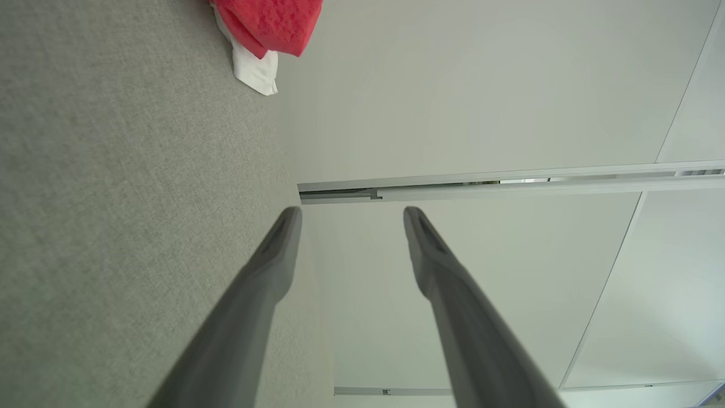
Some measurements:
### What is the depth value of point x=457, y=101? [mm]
666 millimetres.

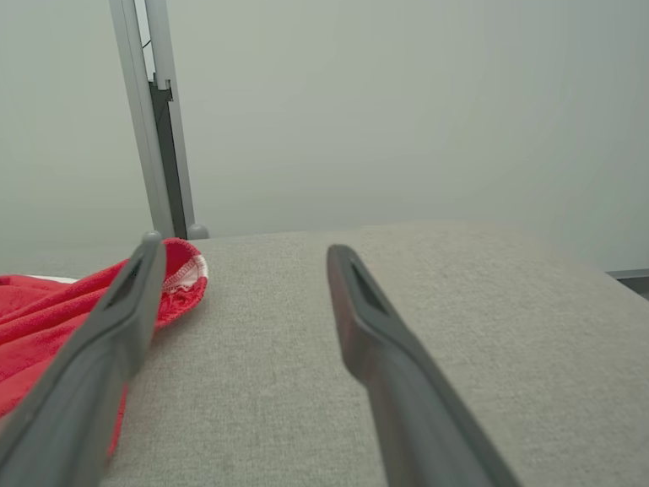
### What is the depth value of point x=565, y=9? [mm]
677 millimetres.

